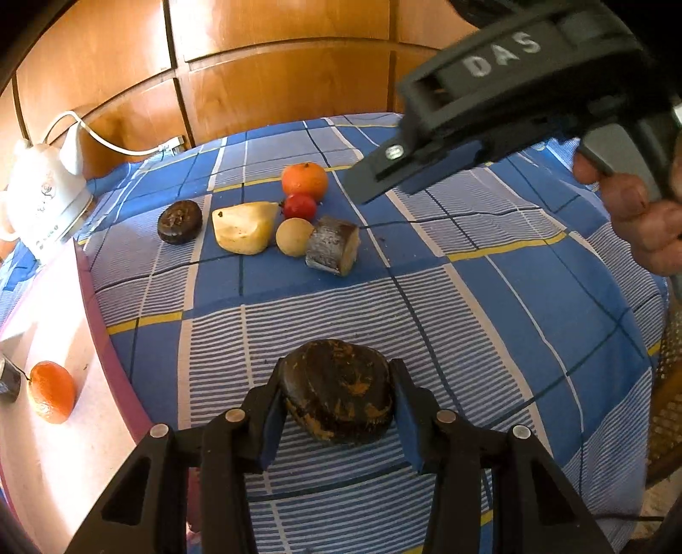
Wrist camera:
Taking depth into account, the larger orange fruit at column 305, row 181 and the dark round wrinkled fruit at column 180, row 222 are 10.7 centimetres apart.
Taking depth into account, the grey-skinned cut chunk at column 333, row 252 and the blue checked tablecloth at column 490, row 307 are 10.4 centimetres apart.
Taking depth into account, the small red fruit at column 299, row 206 and the tan ball at column 294, row 237 are 3.7 centimetres apart.
The grey-skinned cut chunk is approximately 3.1 centimetres in width.
Relative to the camera, the small red fruit at column 299, row 206 sits at a depth of 18.6 centimetres.
